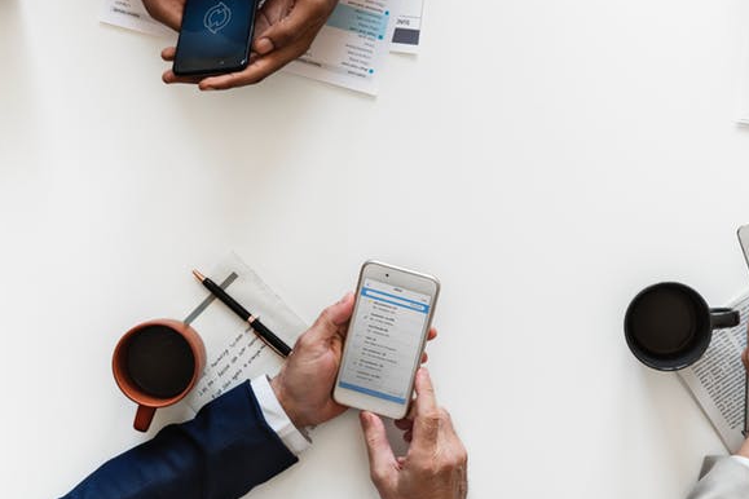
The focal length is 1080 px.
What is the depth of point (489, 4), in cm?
112.3
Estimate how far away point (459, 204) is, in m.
1.112
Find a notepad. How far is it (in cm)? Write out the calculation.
Location: (236, 332)
Edges: (198, 410), (252, 270)
Apparent size = √((252 − 198)² + (410 − 270)²) = 150 px
True size ≈ 15.4 cm
Distance = focal length × true size ÷ apparent size = 1080 × 15.4 ÷ 150 = 110.9 cm
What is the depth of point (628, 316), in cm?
108.0
